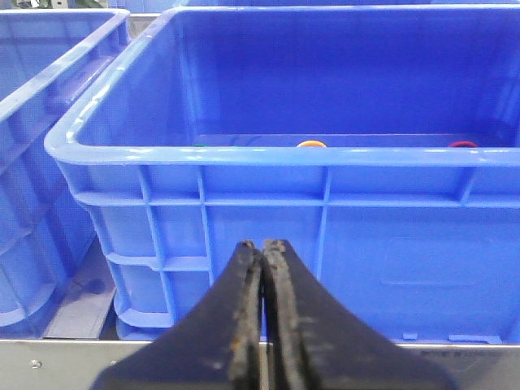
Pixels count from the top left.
the source crate at (243,155) alignment move from the tool axis: Left by 0.7 centimeters; up by 1.5 centimeters
approach-axis distance from fingertips to the source crate at (243,155): 8.7 centimeters
